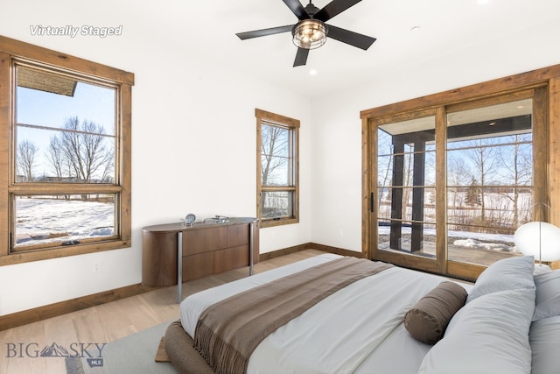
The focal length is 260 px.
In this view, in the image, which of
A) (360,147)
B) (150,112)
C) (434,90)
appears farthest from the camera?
(360,147)

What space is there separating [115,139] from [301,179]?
125 inches

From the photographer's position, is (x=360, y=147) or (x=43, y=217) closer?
(x=43, y=217)

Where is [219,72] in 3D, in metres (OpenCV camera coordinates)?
(-0.90, -1.69, 3.84)

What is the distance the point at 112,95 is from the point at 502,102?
4.72m

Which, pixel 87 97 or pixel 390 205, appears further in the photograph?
pixel 390 205

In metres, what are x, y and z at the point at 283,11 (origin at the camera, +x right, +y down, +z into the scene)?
(0.03, -1.80, 2.68)

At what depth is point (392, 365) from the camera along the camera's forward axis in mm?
1041

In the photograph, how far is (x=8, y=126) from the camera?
2295mm

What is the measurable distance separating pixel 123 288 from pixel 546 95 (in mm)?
5279

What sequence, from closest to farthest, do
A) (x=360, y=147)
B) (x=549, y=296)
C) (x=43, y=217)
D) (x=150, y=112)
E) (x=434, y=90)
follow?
1. (x=549, y=296)
2. (x=43, y=217)
3. (x=150, y=112)
4. (x=434, y=90)
5. (x=360, y=147)

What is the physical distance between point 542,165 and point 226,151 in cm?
396

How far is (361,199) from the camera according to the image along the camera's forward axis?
4465mm

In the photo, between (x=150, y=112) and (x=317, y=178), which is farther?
(x=317, y=178)

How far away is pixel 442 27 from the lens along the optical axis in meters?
2.95

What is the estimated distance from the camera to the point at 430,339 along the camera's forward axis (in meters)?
1.15

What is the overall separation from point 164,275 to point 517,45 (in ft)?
15.8

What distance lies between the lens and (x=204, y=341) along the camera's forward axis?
1433 millimetres

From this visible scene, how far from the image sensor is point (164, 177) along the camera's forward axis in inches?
128

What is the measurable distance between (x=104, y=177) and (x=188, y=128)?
1.15 metres

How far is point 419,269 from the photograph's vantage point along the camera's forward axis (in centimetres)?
392

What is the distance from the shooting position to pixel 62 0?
8.25ft

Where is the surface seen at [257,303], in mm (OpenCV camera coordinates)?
(-131, 686, 1535)
